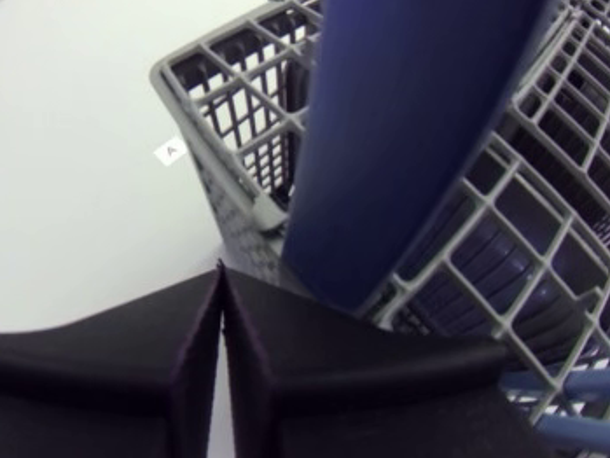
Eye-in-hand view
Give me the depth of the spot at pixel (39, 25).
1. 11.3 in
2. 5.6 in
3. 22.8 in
1.

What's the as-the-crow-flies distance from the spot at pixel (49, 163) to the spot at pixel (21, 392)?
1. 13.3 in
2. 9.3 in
2.

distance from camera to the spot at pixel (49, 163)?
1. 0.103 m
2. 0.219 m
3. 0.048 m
2.

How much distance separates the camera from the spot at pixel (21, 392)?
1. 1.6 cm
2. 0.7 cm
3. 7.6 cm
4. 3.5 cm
4.

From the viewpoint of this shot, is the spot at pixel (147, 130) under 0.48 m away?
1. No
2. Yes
2.

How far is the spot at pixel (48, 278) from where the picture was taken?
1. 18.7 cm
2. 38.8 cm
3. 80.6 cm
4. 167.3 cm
1.

